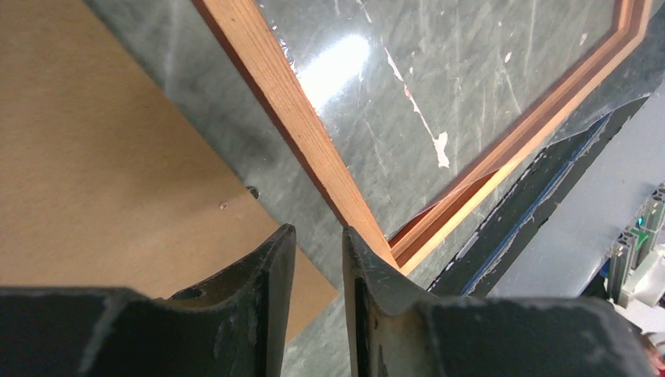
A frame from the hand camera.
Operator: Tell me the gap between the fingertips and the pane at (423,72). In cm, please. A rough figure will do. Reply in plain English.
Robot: 12 centimeters from the fingertips.
